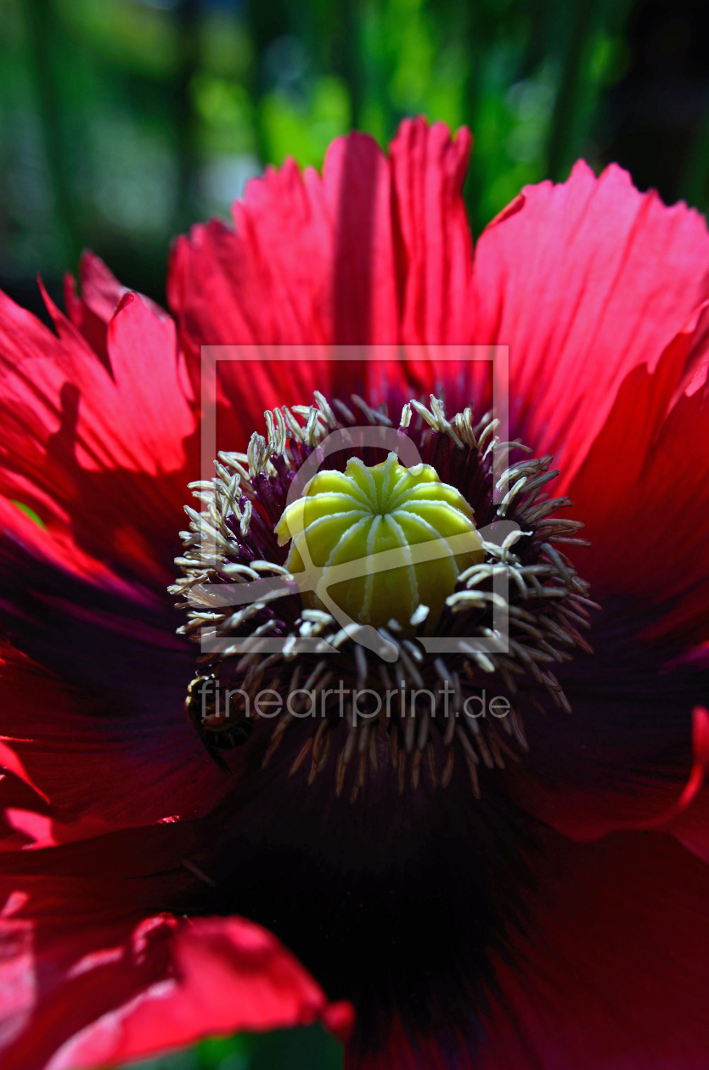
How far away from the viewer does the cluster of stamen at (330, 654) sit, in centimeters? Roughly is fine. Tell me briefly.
The cluster of stamen at (330, 654) lies at roughly 14 centimeters from the camera.

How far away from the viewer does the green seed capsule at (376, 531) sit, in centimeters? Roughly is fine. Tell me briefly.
The green seed capsule at (376, 531) lies at roughly 14 centimeters from the camera.

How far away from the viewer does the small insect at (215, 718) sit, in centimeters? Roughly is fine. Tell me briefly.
The small insect at (215, 718) lies at roughly 14 centimeters from the camera.

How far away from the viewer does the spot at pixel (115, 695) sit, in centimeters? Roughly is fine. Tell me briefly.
The spot at pixel (115, 695) lies at roughly 15 centimeters from the camera.

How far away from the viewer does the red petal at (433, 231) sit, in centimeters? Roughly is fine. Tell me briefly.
The red petal at (433, 231) lies at roughly 16 centimeters from the camera.

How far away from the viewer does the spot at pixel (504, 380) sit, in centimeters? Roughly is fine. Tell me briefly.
The spot at pixel (504, 380) lies at roughly 16 centimeters from the camera.

